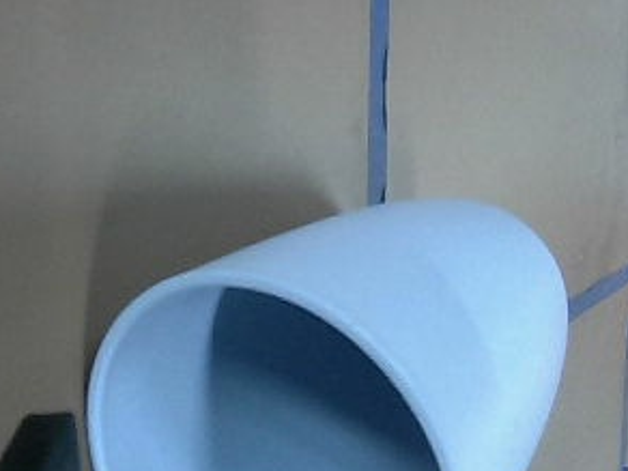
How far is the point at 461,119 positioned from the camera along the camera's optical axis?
33.3 cm

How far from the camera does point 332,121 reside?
27.1 centimetres

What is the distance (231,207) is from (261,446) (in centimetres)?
5.6

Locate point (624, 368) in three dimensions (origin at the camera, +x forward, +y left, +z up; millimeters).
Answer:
(497, -153, -65)

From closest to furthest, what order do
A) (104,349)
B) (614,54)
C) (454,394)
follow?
(454,394) → (104,349) → (614,54)

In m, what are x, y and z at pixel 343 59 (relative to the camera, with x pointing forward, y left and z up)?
(0.272, -0.008, 0.048)

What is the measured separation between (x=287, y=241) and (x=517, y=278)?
54 millimetres

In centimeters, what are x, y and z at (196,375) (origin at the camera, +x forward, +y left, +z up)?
(22.3, 2.6, -3.1)

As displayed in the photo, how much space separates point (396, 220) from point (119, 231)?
0.060 metres

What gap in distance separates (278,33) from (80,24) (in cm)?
6.5

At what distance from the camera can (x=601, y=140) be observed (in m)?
0.443

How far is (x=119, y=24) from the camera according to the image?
0.667 feet

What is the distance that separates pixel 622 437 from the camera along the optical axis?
50.2 centimetres

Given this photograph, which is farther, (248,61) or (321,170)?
(321,170)

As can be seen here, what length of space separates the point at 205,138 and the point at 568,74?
0.735 feet

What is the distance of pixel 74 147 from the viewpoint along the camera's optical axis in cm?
19.7

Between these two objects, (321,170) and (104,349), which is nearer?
(104,349)

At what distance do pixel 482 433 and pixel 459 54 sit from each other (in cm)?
17.7

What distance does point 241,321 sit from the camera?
232 millimetres

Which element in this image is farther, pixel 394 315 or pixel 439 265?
pixel 439 265

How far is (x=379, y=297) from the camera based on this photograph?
0.182 m

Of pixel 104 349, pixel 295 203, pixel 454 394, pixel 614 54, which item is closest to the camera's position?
pixel 454 394

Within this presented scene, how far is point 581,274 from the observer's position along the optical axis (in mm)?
439
